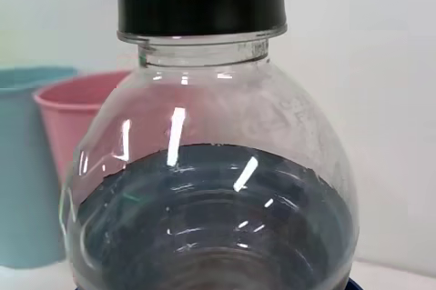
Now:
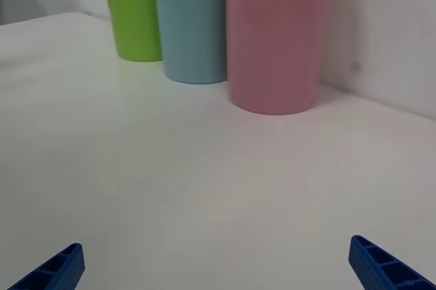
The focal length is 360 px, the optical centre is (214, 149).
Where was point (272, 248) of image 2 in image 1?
out of view
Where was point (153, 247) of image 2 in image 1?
out of view
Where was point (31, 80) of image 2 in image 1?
out of view
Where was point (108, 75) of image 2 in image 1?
out of view
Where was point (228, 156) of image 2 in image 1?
out of view
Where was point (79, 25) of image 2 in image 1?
out of view
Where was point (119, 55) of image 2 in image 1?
out of view
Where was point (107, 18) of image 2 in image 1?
out of view
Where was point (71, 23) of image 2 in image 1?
out of view
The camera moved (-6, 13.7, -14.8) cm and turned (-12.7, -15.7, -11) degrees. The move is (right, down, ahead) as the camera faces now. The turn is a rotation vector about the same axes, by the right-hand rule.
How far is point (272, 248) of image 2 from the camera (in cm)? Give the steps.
In image 1: out of view, so can't triangulate
Depth ≈ 33.3 cm
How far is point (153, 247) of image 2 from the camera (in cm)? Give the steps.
In image 1: out of view, so can't triangulate
Depth ≈ 33.6 cm
